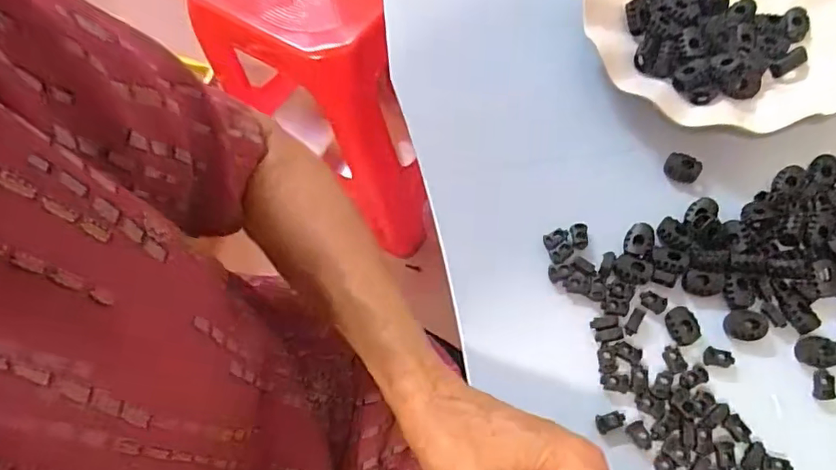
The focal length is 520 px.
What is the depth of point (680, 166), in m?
0.317
